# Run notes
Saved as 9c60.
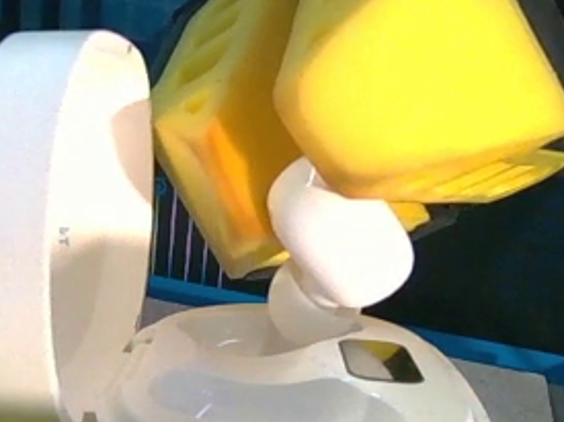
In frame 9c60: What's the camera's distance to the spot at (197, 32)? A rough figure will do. 14 cm
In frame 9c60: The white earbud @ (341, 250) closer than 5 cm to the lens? no
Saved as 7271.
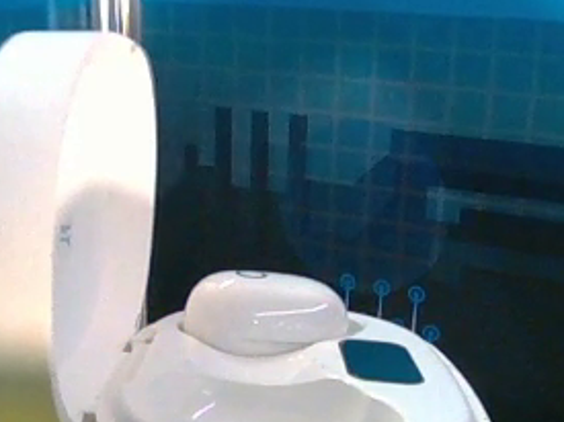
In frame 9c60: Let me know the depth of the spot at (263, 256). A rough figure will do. 10 cm
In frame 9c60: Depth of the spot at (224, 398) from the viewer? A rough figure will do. 7 cm
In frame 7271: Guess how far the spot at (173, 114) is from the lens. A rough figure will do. 87 cm
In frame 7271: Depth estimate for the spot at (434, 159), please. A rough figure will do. 77 cm
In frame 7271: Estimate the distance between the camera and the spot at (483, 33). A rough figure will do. 72 cm
